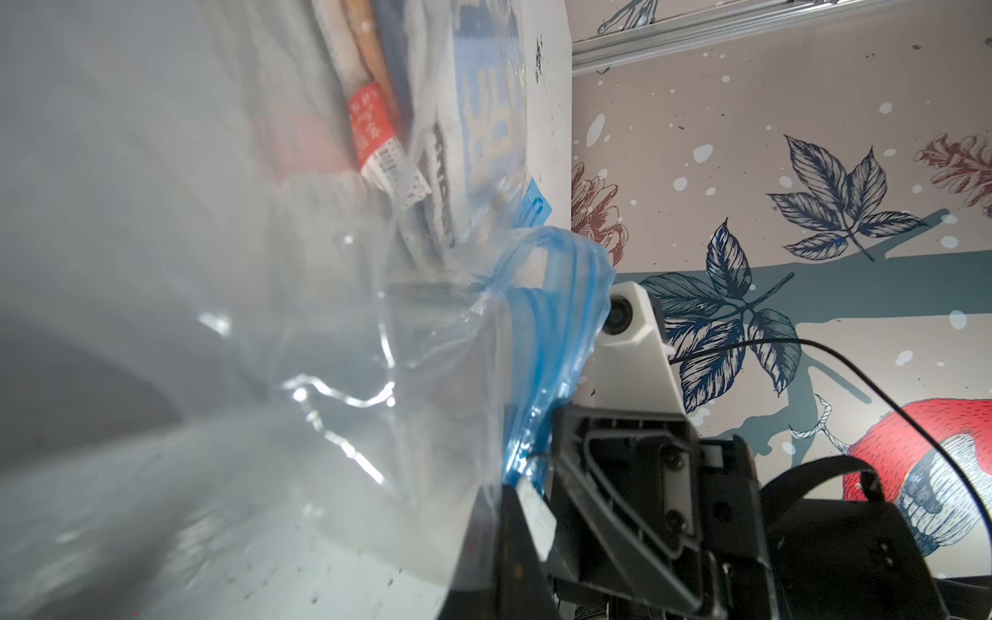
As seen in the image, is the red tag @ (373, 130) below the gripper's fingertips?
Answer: No
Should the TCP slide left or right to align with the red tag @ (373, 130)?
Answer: Left
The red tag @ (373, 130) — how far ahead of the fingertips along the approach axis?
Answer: Around 6.2 cm
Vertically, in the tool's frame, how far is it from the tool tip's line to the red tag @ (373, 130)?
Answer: 8.4 cm up
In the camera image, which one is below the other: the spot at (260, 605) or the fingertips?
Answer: The spot at (260, 605)
